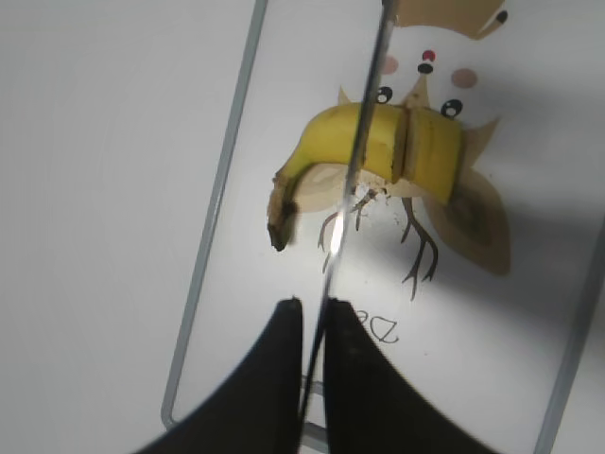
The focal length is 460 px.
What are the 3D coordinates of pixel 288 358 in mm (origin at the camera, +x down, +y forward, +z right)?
(28, 88, -3)

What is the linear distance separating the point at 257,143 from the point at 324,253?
0.081m

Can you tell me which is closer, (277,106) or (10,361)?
(277,106)

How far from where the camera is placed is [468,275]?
0.258 meters

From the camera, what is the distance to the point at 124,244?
12.78 inches

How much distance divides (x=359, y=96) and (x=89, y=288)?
231 mm

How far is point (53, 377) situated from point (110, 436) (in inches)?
2.42

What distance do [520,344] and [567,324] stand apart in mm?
26

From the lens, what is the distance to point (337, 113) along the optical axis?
24.9cm

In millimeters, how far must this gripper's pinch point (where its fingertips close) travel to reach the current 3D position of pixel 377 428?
54

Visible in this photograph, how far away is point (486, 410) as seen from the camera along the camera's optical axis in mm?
257

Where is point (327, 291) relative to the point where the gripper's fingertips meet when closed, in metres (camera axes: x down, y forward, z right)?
(0.014, 0.150, 0.011)

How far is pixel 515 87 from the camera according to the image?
0.816ft

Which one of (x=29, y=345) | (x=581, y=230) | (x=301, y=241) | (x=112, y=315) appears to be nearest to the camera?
(x=581, y=230)

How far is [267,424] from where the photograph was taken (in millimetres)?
68

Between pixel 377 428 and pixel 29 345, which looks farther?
pixel 29 345

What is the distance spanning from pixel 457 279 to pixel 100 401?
0.262 meters

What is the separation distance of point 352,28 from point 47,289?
282 millimetres

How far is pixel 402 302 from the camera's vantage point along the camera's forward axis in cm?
26.8

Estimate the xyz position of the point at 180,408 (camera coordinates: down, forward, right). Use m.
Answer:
(0.130, 0.311, -0.083)

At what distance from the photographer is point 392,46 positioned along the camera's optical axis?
0.871 ft

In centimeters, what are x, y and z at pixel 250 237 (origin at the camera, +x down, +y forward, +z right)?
(1.6, 29.3, -3.5)

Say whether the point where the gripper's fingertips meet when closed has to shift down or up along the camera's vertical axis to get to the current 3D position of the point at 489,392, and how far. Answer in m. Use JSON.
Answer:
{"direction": "down", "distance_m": 0.066}

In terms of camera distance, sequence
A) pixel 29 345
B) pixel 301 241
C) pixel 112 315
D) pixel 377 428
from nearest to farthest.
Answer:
pixel 377 428
pixel 301 241
pixel 112 315
pixel 29 345

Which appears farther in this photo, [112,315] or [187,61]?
[112,315]

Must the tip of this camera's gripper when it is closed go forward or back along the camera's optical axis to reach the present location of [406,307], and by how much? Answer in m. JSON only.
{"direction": "forward", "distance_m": 0.147}

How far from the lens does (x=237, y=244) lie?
29.5 centimetres
